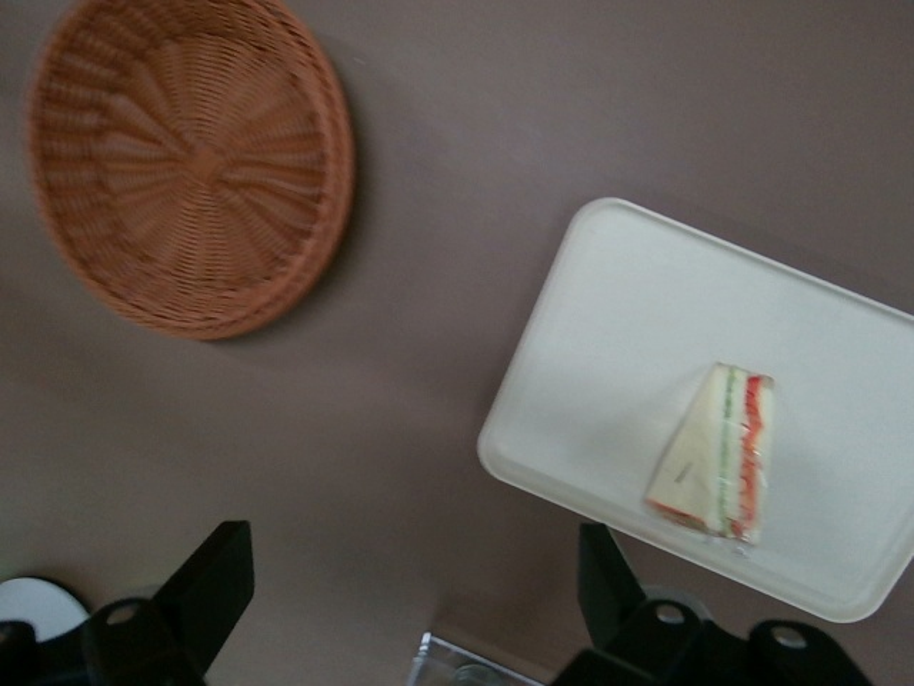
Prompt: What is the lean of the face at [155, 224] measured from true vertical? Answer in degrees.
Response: ~88°

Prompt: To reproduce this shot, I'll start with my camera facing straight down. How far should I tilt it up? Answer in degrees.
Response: ~13°

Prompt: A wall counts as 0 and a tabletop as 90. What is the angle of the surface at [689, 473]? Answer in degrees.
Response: ~6°

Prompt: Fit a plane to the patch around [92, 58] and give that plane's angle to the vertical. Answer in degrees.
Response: ~38°

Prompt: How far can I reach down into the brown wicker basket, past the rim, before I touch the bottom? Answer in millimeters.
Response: ~47 millimetres

